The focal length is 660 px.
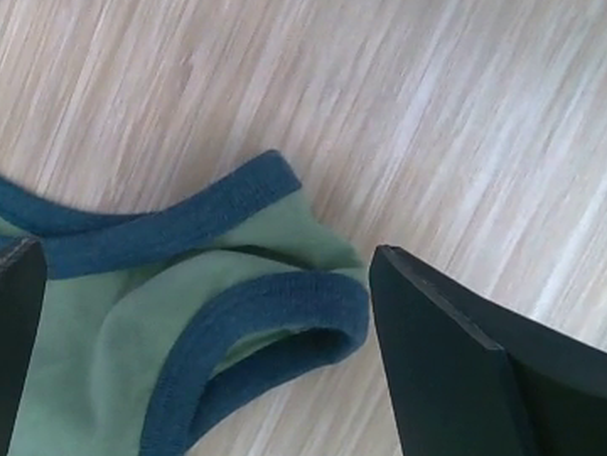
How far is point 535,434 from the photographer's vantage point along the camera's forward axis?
8.1cm

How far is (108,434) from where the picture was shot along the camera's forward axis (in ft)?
0.777

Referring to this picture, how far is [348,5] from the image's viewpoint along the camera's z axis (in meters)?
0.223

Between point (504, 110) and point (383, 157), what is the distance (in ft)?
0.136

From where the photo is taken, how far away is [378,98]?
0.743ft

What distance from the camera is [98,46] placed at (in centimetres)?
23.4

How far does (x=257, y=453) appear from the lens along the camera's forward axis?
0.812ft

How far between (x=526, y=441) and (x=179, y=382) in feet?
0.552

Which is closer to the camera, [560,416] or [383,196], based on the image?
[560,416]

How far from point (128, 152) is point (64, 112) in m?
0.030

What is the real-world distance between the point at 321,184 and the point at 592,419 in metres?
0.168

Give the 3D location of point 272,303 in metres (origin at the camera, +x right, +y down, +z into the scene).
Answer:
(-0.011, 0.025, 0.227)

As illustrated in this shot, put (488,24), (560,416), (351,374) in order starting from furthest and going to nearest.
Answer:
(351,374) → (488,24) → (560,416)

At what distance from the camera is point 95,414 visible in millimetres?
238

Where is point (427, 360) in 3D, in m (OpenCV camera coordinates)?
(0.021, 0.022, 0.118)

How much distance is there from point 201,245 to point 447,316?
0.138 metres

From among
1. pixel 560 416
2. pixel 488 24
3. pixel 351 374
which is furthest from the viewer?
pixel 351 374

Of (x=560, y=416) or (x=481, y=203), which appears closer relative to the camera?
(x=560, y=416)

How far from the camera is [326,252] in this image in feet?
0.756

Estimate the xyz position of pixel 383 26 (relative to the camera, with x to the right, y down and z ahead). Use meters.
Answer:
(0.027, -0.068, 0.223)

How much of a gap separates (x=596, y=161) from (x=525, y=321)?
136mm

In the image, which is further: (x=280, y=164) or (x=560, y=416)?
(x=280, y=164)

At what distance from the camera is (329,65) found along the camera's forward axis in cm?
22.6
